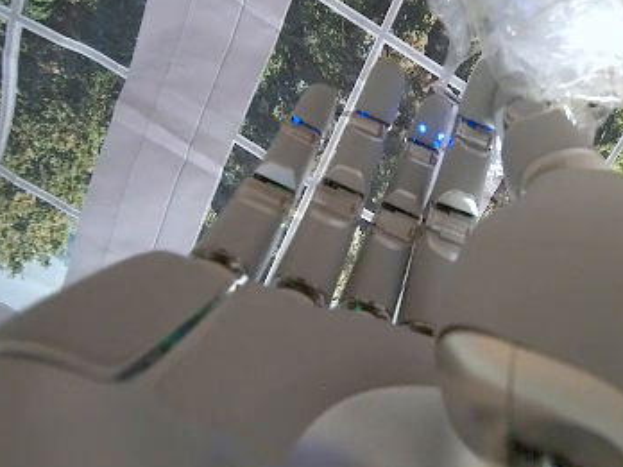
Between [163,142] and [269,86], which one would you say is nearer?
[269,86]

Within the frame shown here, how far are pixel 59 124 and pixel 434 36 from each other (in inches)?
19.98

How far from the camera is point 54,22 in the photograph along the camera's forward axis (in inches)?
22.82

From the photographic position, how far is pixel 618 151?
1.401 feet

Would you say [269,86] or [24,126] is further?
[24,126]

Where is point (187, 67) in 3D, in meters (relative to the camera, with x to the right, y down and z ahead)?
(-0.148, -0.197, 0.560)

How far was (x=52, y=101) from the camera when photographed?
62.8 centimetres

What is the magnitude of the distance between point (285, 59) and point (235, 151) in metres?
0.13

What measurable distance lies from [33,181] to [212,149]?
0.856 feet

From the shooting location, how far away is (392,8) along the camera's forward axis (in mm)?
461

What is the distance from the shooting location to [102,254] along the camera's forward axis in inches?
26.78

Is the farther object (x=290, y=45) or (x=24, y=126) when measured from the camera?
(x=24, y=126)

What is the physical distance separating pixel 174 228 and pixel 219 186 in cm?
9.1

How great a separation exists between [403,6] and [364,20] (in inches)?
1.99

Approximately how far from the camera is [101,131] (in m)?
0.62

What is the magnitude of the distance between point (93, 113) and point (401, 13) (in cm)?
42.3

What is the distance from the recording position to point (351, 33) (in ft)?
1.59

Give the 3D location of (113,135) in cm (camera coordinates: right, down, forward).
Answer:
(-24.9, -12.4, 61.6)

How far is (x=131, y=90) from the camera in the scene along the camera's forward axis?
1.939 feet

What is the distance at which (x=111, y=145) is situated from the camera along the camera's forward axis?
0.62m

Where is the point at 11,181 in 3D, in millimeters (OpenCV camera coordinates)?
(-394, -70, 680)
